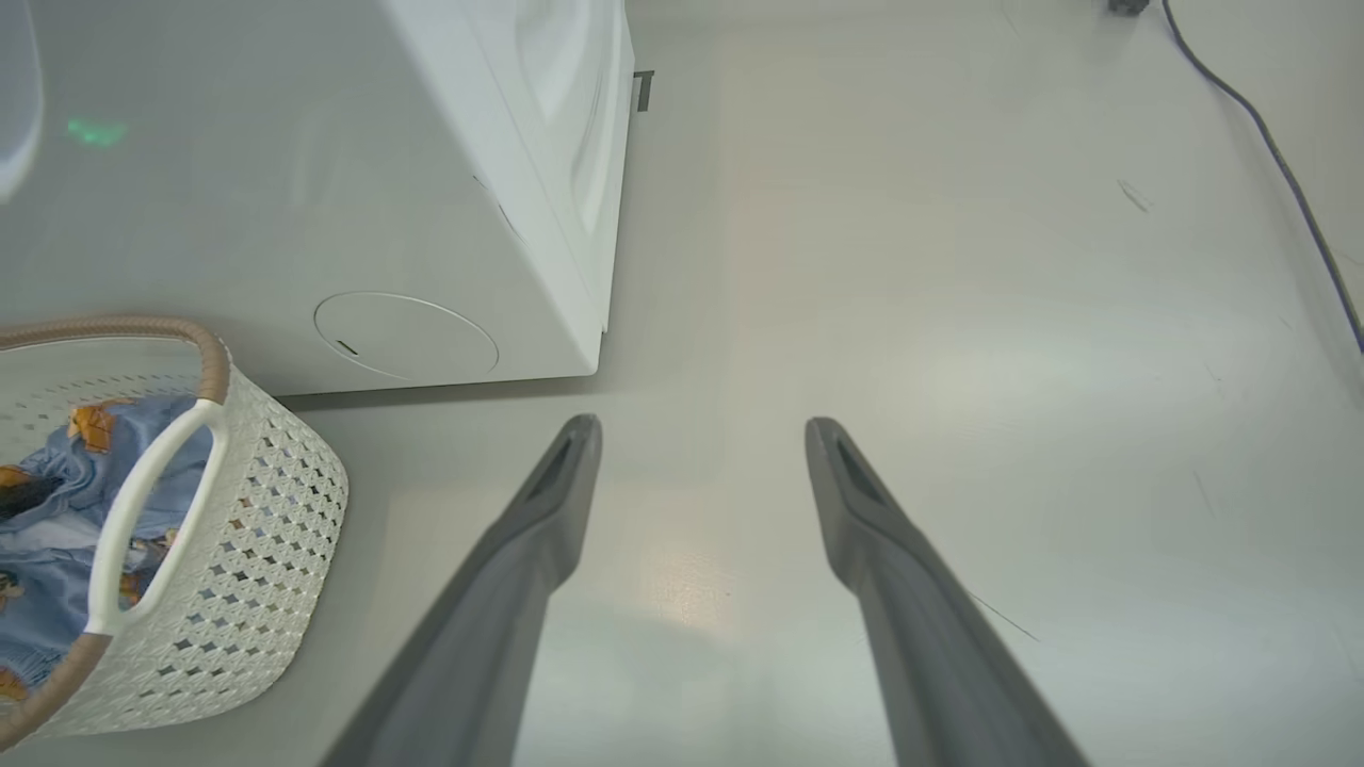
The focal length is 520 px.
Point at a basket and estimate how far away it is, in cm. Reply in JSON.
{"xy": [173, 658], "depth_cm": 25.4}
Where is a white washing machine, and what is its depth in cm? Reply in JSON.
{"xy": [310, 172], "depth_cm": 23.1}
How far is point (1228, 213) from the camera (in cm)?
42.2
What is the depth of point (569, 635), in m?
0.329
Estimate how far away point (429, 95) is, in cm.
20.3
